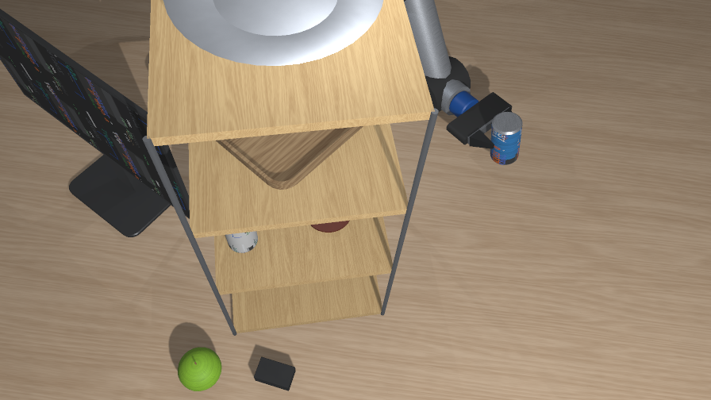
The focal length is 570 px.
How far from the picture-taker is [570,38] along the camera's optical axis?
1.642 meters

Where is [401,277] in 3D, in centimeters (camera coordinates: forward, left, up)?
(125.0, -9.9, -16.8)

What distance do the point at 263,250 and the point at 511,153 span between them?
2.076 feet

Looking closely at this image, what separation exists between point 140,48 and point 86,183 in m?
0.439

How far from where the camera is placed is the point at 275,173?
2.735 ft

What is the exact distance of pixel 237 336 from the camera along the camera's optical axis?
116.8 cm

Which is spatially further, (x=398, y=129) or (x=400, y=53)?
(x=398, y=129)

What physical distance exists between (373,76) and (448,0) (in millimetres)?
1170

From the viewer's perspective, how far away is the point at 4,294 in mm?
1191

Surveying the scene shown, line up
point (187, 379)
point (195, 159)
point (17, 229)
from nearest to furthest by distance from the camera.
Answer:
1. point (195, 159)
2. point (187, 379)
3. point (17, 229)

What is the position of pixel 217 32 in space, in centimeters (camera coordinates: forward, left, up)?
(66.0, 15.8, 19.3)

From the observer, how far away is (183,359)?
1.077 meters

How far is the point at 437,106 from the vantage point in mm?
1393

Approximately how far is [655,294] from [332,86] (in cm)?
97.7

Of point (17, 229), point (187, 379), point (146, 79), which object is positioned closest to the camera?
point (187, 379)

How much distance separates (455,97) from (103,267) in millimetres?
884

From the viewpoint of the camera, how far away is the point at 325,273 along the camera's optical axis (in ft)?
3.271

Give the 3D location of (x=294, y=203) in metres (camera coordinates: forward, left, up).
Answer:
(0.813, 0.086, -0.005)

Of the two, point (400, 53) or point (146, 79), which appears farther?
point (146, 79)

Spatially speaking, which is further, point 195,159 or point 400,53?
point 195,159

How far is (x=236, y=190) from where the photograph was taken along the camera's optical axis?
0.820 meters

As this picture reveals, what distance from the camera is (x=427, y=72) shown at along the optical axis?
138.0cm

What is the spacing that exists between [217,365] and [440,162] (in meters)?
0.696
